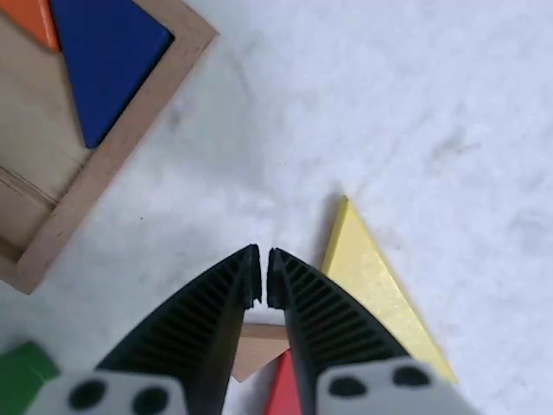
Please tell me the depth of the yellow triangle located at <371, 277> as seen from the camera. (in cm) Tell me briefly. Its depth is about 14.6 centimeters.
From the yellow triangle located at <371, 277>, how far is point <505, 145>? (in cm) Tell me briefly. It's about 6.7 centimeters.
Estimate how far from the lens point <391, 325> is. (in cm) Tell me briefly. Around 15.3 centimeters.
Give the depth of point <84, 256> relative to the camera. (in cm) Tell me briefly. 14.9 centimeters or so.
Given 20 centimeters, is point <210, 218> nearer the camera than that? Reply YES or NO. YES.
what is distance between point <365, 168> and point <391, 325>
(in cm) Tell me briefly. About 6.3 centimeters apart.
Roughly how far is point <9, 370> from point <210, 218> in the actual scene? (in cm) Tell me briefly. Best guess: 10.7 centimeters.
